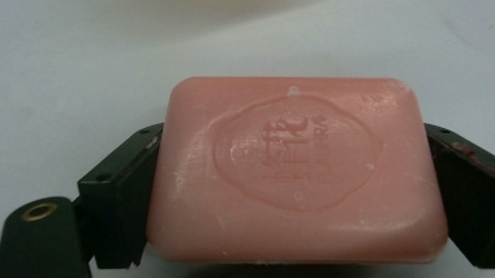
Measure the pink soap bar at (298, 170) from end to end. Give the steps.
Real size ≈ 7.2 cm
Endpoints: (158, 169), (434, 171)
Size in pixels = √((434 − 158)² + (171 − 169)²) = 276 px
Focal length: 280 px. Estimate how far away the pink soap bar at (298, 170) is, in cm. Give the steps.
Depth = focal length × real size ÷ size in pixels = 280 × 7.2 ÷ 276 = 7.3 cm
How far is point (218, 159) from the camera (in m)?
0.072
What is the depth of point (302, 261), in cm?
6.6
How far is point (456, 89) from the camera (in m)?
0.116
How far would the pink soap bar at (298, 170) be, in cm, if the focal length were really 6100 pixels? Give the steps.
Depth = focal length × real size ÷ size in pixels = 6100 × 7.2 ÷ 276 = 159.1 cm
